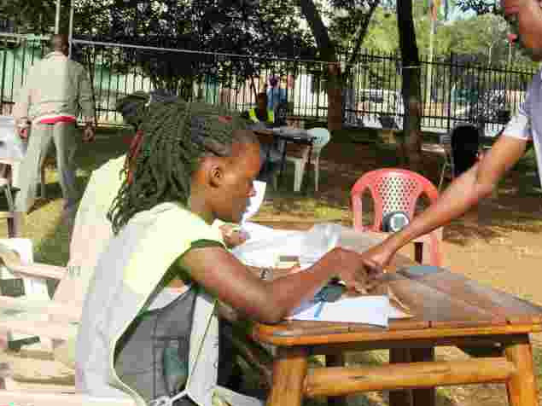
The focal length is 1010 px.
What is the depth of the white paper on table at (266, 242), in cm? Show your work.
Edge pixels: (232, 249), (299, 260)
Physical span ~ 25.4 cm
Span in the image = sqrt((299 - 232)**2 + (260 - 249)**2) = 68 px
Depth = focal length * physical span / span in the image = 1010 * 25.4 / 68 = 377.3 cm
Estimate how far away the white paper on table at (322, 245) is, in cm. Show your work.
Edge pixels: (298, 256), (340, 226)
Physical span ~ 19.2 cm
Span in the image = sqrt((340 - 298)**2 + (256 - 226)**2) = 52 px
Depth = focal length * physical span / span in the image = 1010 * 19.2 / 52 = 372.9 cm
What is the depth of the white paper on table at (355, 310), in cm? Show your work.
Edge pixels: (297, 310), (405, 315)
Physical span ~ 29.6 cm
Span in the image = sqrt((405 - 297)**2 + (315 - 310)**2) = 108 px
Depth = focal length * physical span / span in the image = 1010 * 29.6 / 108 = 276.8 cm
